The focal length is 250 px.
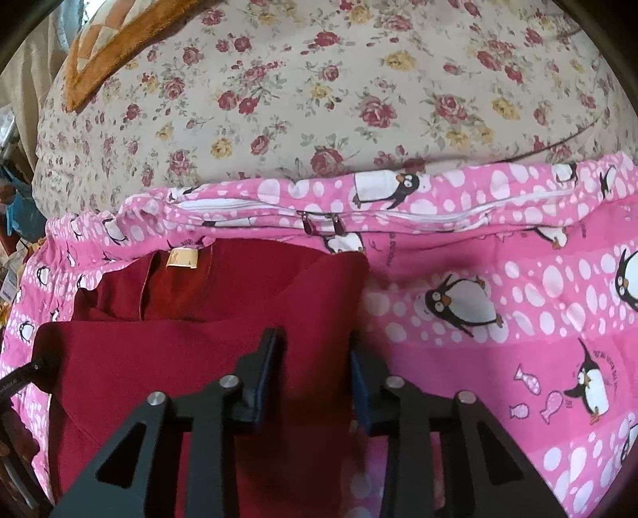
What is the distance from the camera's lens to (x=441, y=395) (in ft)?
0.34

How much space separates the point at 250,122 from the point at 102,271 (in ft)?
1.10

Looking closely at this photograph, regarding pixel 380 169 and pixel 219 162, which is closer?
pixel 380 169

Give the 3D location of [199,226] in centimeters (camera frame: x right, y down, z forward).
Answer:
(-10.4, -4.4, 21.5)

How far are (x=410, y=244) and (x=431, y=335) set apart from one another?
73 mm

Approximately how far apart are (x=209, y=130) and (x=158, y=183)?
0.09 meters

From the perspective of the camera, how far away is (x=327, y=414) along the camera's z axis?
0.09 m

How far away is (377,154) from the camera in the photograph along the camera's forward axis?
16.1 centimetres

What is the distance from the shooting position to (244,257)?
7.54 inches

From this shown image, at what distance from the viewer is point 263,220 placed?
195mm

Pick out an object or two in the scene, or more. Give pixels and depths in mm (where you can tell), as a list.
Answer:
- floral bedspread (319, 87): 163 mm
- orange quilted cushion (104, 48)
- zip (308, 224): 189 mm

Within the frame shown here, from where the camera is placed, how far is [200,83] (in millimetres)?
191

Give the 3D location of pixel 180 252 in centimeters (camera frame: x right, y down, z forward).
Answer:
(-12.7, -1.9, 22.0)

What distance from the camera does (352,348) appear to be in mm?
102

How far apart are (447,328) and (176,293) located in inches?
8.67

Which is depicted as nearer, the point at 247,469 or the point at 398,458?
the point at 398,458

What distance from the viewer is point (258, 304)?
0.16m

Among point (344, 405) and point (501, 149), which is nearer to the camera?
point (344, 405)
